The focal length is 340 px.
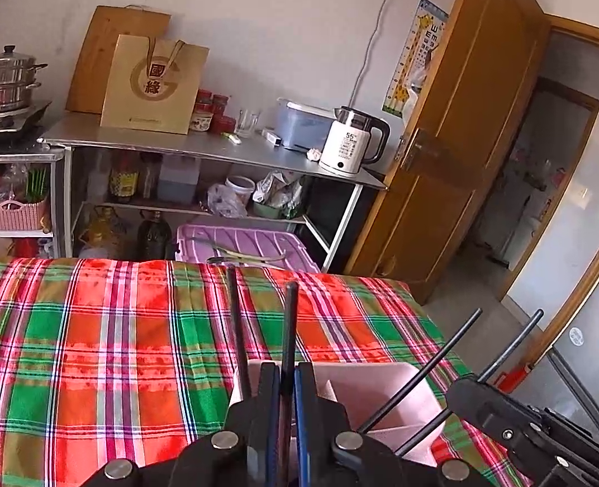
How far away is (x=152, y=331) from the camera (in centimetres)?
36.7

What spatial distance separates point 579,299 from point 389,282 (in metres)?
1.133

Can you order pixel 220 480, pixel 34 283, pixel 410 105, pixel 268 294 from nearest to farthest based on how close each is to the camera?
pixel 220 480
pixel 34 283
pixel 268 294
pixel 410 105

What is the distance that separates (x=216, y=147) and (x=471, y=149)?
45.36 inches

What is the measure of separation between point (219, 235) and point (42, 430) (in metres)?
1.184

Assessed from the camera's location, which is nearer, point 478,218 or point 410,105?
point 410,105

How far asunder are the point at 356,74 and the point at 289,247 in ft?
2.890

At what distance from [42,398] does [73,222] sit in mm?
940

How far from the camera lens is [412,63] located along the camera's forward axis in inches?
59.96

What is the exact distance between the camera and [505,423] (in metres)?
0.120

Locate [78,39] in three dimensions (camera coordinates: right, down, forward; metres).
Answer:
(-0.826, -0.820, 0.945)

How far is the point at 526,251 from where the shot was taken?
2.473 metres

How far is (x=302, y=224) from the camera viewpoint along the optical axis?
1.615 meters

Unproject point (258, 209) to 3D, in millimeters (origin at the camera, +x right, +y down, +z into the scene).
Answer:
(-176, -150, 1493)

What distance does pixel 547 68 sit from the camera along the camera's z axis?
219.4 cm

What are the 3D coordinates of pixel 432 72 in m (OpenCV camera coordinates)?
(0.501, -0.659, 1.119)

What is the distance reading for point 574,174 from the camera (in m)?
2.055

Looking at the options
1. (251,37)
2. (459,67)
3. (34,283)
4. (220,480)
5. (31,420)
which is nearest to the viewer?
(220,480)

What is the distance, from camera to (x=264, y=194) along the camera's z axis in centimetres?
144.3

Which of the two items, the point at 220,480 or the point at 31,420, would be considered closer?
the point at 220,480

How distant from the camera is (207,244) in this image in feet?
4.220

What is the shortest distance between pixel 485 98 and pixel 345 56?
2.168 feet

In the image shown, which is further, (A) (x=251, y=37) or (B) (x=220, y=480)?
(A) (x=251, y=37)
